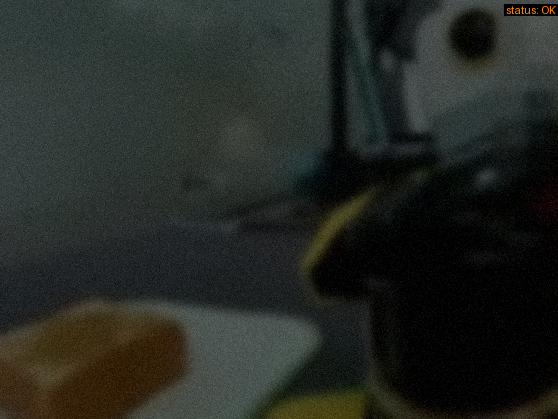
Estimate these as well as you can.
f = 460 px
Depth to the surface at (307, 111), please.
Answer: approximately 1822mm
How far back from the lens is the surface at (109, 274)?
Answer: approximately 517mm
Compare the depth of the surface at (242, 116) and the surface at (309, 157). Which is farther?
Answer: the surface at (309, 157)
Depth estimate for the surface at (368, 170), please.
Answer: approximately 886mm
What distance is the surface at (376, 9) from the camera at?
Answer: approximately 1008mm
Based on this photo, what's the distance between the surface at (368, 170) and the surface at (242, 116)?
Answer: approximately 578mm
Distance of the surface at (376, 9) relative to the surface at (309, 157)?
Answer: approximately 884mm
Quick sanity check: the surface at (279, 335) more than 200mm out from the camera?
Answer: yes
